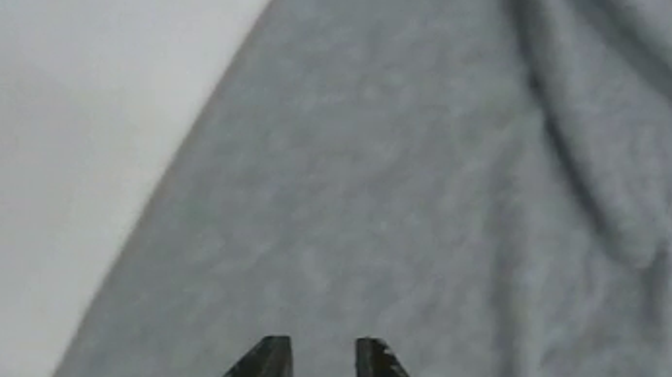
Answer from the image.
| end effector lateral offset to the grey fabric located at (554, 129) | Right by 97 millimeters. |
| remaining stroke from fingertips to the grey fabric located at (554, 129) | 175 millimeters. |
